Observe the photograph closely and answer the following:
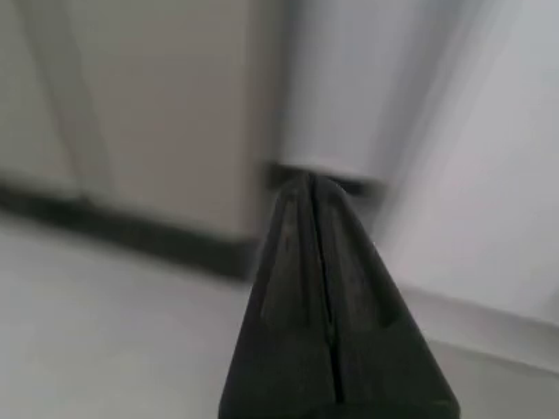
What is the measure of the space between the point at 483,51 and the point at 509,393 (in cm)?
49.9

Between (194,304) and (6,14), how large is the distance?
45.6cm

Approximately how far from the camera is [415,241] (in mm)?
565

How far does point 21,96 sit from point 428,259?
53.5cm

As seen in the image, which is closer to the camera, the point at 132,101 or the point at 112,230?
the point at 132,101

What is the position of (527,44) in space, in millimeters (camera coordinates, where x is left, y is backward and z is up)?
(-207, -376, 137)

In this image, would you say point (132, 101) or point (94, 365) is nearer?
point (132, 101)

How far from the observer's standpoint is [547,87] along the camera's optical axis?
0.370m

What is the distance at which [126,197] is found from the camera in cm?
62.9

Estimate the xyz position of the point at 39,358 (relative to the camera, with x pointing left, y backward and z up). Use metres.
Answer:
(0.346, -0.646, -0.216)

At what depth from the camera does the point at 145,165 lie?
22.33 inches

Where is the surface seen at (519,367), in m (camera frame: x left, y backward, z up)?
(-0.355, -0.667, -0.233)

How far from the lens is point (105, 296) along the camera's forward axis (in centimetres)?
71.1

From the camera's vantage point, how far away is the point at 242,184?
21.80 inches

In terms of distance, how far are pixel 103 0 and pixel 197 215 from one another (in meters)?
0.302

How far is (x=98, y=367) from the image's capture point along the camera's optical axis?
64.4 cm

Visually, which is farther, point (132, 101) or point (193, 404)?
point (193, 404)

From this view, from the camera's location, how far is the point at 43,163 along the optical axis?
614mm

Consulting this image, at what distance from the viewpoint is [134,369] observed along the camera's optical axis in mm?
644

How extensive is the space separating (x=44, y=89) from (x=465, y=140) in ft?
1.477

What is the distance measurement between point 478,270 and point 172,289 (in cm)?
45.1
